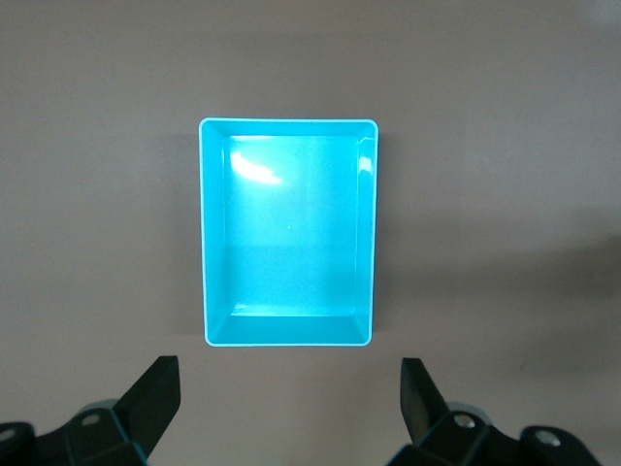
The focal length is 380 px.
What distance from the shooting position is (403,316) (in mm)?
650

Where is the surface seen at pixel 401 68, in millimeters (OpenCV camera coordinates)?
(139, -268, 594)

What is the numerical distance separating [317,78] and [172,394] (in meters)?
0.549

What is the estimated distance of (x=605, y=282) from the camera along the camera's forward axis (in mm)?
654

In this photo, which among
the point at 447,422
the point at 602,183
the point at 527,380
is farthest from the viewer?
the point at 527,380

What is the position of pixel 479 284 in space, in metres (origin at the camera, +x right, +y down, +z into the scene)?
(0.287, 0.082, 0.647)

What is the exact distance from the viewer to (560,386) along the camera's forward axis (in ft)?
2.225

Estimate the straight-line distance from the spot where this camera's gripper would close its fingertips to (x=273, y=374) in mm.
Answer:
527

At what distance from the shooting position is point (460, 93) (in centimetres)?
60.3

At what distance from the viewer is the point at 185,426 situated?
2.180 feet

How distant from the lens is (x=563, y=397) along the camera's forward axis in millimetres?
681

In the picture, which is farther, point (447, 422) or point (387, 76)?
point (387, 76)

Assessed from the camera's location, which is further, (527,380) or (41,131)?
(527,380)

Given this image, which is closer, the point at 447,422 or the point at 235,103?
the point at 447,422

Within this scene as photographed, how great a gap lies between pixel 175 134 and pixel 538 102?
59.0 centimetres

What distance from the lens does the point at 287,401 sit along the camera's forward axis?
0.664 metres

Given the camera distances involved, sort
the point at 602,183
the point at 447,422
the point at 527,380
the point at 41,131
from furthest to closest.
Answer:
1. the point at 527,380
2. the point at 602,183
3. the point at 41,131
4. the point at 447,422

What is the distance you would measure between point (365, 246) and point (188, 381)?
38.8 centimetres

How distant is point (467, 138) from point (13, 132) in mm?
725

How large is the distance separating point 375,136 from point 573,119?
0.364 m

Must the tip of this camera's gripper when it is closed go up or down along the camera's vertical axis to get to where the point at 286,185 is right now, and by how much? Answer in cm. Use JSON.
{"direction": "up", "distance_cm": 14.6}

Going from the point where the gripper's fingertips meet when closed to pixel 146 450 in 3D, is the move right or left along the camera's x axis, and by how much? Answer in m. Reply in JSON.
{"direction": "left", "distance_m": 0.045}

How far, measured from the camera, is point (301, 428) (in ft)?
2.205

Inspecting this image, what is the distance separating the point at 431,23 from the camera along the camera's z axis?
58.6cm

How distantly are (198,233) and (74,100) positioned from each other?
28.1cm

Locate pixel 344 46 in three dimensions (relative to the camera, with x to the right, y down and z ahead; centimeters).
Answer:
(4.9, -30.0, 58.7)

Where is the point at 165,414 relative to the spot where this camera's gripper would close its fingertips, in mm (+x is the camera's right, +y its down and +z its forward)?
(-45, 3, -26)
